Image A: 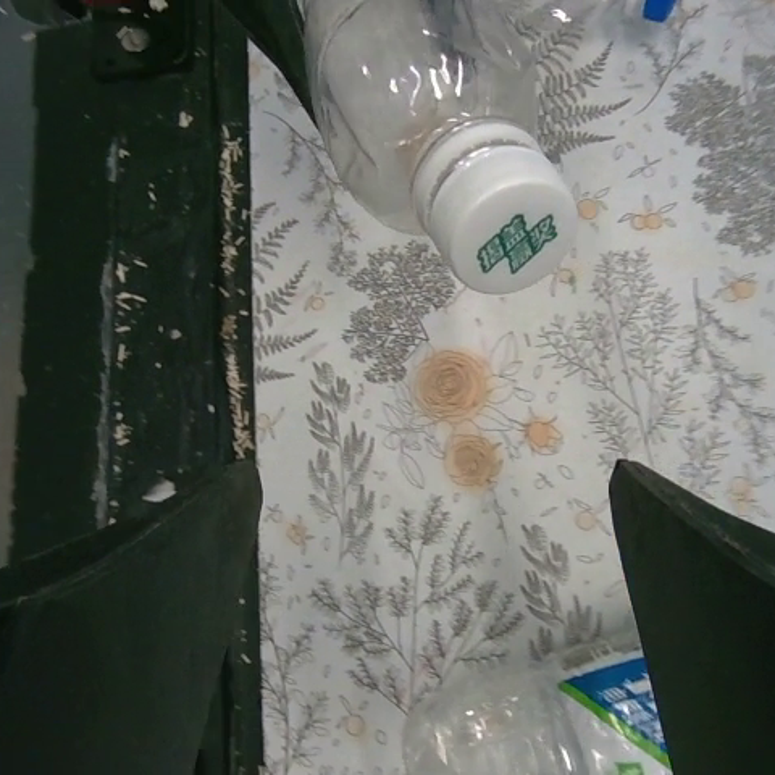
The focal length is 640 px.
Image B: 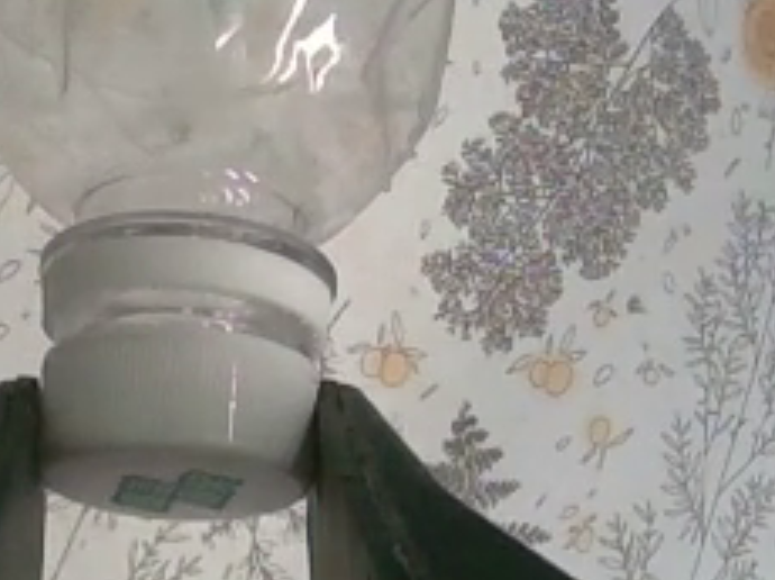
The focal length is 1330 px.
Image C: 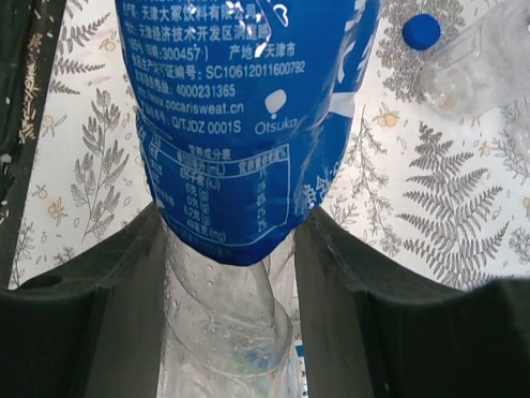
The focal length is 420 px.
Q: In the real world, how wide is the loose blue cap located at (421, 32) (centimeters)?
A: 3.2 centimeters
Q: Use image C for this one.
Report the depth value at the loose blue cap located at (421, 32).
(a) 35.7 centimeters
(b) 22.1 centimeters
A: a
